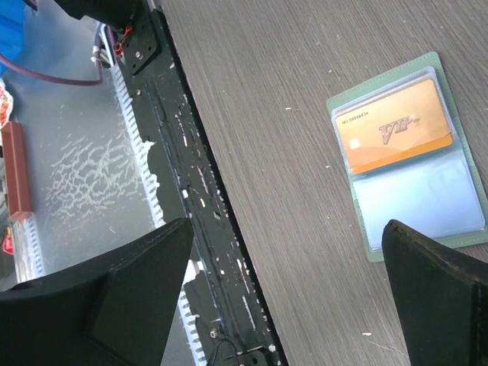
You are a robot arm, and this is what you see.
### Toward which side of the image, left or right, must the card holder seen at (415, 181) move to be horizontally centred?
Left.

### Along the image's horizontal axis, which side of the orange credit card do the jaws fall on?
Left.

